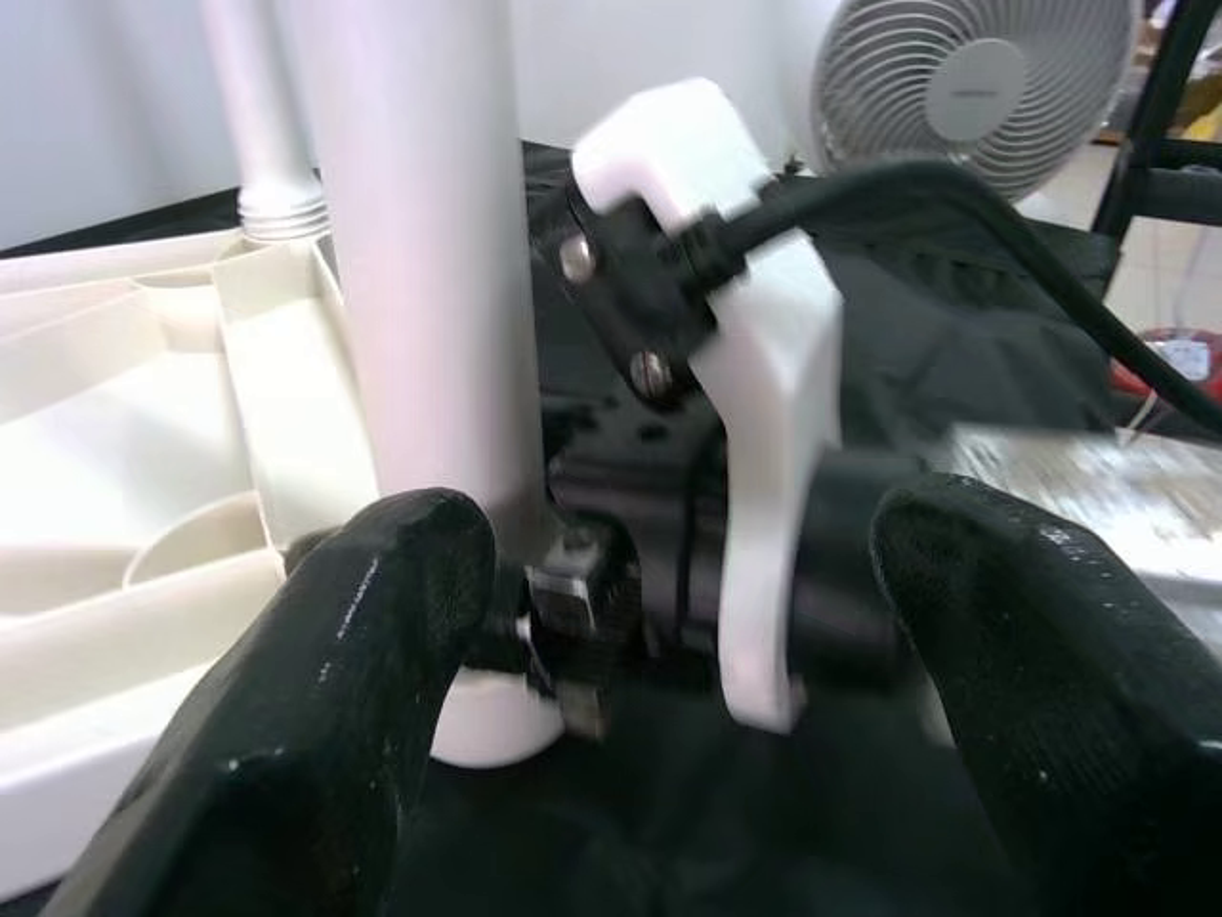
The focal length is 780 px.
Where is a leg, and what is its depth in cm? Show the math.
Position in the image: (413, 251)
Endpoints: (342, 287), (527, 272)
Size in the image = √((527 − 342)² + (287 − 272)²) = 186 px
Real size ≈ 3.1 cm
Distance from the camera = focal length × real size ÷ size in the image = 780 × 3.1 ÷ 186 = 13.0 cm
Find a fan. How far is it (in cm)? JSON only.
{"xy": [974, 85], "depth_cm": 49.9}
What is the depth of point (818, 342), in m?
0.124
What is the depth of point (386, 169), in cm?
11.5
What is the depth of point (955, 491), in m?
0.088
